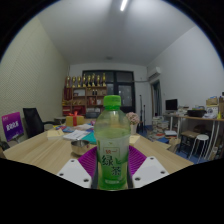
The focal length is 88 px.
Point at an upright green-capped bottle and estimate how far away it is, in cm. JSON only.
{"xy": [112, 140], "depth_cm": 10.9}
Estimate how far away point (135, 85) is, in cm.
381.5
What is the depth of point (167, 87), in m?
2.506
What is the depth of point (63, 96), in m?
3.004
